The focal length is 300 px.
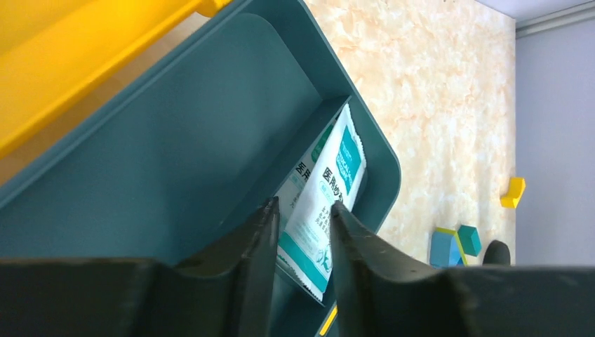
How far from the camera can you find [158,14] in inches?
5.11

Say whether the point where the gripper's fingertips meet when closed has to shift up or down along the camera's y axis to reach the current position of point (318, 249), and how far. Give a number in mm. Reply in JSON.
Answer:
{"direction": "down", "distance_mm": 26}

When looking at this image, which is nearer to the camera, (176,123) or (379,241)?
(379,241)

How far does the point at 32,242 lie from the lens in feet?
0.37

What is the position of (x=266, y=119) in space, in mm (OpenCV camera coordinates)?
(-21, -28, 175)

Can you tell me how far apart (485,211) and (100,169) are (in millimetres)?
673

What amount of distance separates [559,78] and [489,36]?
0.23 m

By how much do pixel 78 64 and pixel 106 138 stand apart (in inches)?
1.18

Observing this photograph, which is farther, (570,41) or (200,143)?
(570,41)

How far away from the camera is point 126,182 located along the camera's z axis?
0.13 m

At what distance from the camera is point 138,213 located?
136 millimetres

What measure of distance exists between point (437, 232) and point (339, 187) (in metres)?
0.37

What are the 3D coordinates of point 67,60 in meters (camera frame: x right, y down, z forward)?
(-0.090, -0.041, 0.115)

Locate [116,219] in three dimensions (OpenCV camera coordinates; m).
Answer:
(-0.081, 0.022, 0.131)

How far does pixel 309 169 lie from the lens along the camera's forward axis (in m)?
0.18

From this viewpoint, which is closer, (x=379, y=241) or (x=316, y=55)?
(x=379, y=241)

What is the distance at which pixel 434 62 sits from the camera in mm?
471

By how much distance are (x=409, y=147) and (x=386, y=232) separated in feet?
0.42

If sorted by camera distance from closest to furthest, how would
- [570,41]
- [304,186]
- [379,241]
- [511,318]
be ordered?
[511,318], [379,241], [304,186], [570,41]

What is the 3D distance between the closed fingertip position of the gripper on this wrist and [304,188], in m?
0.01

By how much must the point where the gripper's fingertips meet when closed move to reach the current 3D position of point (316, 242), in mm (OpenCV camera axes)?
(8, 22, 18)

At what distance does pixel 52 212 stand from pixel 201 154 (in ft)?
0.21

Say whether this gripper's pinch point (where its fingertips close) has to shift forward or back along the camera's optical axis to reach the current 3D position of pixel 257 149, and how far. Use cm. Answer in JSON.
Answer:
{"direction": "forward", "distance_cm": 2.2}

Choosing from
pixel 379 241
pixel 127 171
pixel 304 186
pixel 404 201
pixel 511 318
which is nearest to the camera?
pixel 511 318

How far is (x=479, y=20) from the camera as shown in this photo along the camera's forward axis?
56.3cm

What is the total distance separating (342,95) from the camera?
0.19 m

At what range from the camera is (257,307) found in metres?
0.08
